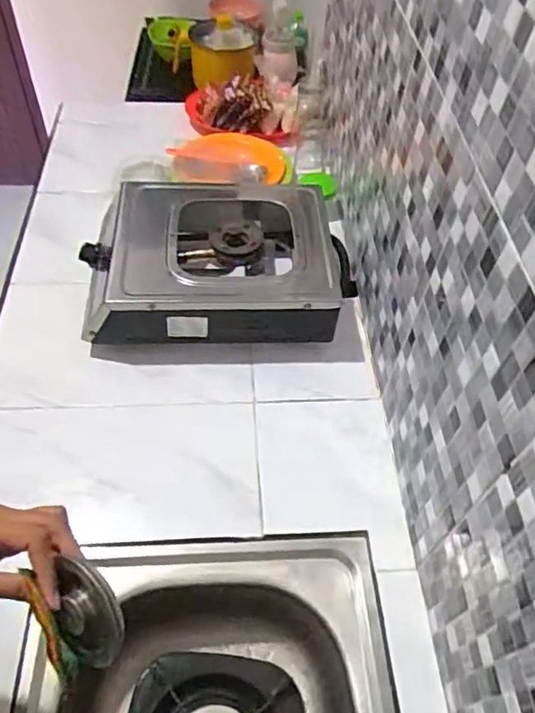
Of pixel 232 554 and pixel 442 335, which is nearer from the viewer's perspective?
pixel 442 335

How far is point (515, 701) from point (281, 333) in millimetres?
516

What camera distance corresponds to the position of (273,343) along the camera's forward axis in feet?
2.760

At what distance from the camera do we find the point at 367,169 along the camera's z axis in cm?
88.8

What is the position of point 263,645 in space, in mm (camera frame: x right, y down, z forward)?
(-5, 380, 736)

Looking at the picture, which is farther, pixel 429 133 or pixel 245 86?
pixel 245 86

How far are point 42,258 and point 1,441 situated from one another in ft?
1.068

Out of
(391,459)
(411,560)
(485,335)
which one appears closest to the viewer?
(485,335)

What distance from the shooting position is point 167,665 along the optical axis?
27.88 inches

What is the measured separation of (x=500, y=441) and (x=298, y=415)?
362 mm

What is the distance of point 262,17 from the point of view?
1.281m

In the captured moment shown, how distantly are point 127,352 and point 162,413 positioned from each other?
4.47 inches

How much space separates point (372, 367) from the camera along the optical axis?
855mm

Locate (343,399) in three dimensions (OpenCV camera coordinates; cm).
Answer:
(11.2, 6.4, 82.2)

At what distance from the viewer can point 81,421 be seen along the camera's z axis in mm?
768

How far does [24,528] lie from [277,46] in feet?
3.976

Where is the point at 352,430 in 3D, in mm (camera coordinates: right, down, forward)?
(121, 105, 794)

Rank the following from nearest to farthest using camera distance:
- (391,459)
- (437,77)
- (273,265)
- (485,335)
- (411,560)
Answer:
1. (485,335)
2. (437,77)
3. (411,560)
4. (391,459)
5. (273,265)

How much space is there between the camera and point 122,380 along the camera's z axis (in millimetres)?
813

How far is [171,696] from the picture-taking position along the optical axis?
680 millimetres

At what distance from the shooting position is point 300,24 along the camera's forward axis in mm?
1369

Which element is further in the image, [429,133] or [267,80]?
[267,80]

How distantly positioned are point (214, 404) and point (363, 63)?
0.597 metres
